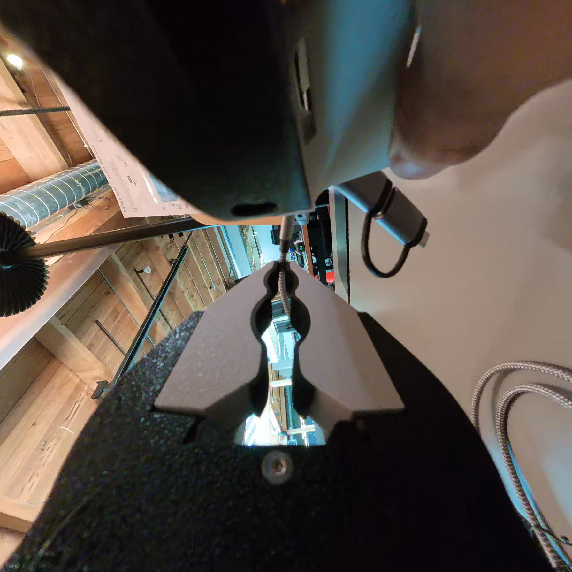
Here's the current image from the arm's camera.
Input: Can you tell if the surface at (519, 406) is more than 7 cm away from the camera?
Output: Yes
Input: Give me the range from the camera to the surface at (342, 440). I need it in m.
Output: 0.057 m
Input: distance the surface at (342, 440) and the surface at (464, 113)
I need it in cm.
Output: 6.7 cm
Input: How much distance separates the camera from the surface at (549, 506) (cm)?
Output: 13.4 cm
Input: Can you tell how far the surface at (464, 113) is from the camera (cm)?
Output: 4.4 cm
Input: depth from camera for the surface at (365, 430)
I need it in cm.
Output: 6.0 cm
